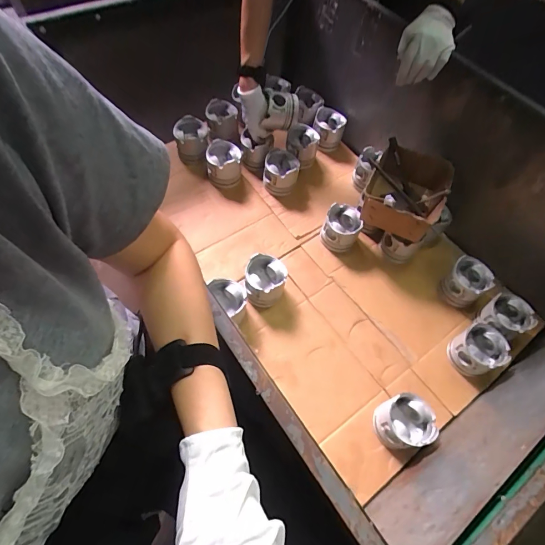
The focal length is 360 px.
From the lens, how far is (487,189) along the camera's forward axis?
34.32 inches

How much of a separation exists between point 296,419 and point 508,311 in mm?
669

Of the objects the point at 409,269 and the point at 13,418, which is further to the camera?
the point at 409,269

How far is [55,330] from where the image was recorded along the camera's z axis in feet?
0.72

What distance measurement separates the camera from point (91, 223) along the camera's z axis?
0.25m

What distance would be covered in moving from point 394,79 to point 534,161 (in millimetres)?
388

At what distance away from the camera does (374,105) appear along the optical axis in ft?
3.23

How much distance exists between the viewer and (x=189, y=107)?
1080 millimetres

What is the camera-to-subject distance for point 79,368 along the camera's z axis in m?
0.22

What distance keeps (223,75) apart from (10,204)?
972mm

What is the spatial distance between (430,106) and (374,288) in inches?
17.81

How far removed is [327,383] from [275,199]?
51.1cm

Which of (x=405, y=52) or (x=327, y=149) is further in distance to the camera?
(x=327, y=149)

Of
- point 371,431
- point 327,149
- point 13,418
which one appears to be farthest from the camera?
point 327,149

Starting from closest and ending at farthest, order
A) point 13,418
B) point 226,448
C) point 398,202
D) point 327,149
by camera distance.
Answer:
point 13,418 < point 226,448 < point 398,202 < point 327,149

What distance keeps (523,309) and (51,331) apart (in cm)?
89.5

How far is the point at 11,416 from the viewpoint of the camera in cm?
19.8

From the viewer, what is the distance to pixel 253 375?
0.41m

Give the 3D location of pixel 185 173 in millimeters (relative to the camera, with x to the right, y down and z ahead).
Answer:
(-235, -267, 983)

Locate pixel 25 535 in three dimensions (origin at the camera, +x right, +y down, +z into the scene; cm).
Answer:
(-17.5, 18.7, 25.7)

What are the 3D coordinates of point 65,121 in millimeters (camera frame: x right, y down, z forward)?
(-118, -86, 207)

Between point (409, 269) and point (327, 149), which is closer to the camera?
point (409, 269)

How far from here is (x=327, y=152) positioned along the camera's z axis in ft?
3.73
